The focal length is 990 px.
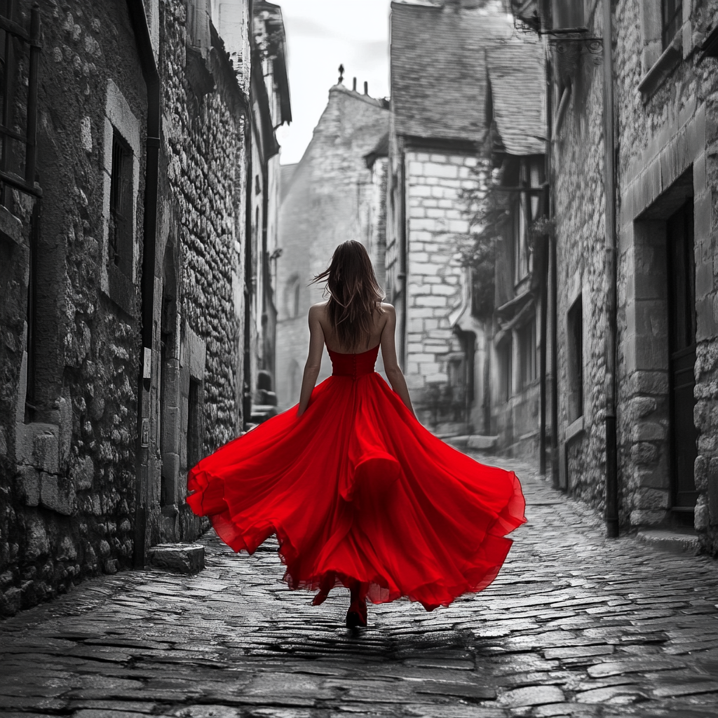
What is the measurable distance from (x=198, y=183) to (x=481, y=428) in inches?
450

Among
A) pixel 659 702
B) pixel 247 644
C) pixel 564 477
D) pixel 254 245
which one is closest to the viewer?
pixel 659 702

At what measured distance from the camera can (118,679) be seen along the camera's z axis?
10.2 feet

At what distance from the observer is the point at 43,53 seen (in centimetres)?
466

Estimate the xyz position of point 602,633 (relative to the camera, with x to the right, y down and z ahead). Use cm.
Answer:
(97, 109, 396)

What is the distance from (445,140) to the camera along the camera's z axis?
835 inches

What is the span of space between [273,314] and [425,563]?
67.4 feet

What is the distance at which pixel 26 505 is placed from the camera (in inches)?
169

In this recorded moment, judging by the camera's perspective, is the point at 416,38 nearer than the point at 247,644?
No

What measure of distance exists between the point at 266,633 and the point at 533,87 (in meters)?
17.2

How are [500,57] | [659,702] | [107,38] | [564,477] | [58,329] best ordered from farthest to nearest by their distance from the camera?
1. [500,57]
2. [564,477]
3. [107,38]
4. [58,329]
5. [659,702]

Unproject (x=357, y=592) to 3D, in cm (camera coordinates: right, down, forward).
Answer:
(0, 91, 389)

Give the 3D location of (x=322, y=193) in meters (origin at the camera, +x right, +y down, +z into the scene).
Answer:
(-1.31, -6.01, 36.03)

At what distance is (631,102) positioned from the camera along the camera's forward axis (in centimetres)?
850

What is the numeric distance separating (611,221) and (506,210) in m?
8.78

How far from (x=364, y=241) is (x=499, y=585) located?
25943 millimetres

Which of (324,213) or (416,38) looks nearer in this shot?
(416,38)

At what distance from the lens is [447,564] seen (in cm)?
380

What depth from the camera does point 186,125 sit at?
827cm

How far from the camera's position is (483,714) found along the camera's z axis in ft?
9.00

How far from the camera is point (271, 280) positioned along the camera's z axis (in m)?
22.1

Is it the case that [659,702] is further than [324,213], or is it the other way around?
[324,213]

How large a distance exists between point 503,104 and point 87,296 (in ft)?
47.4
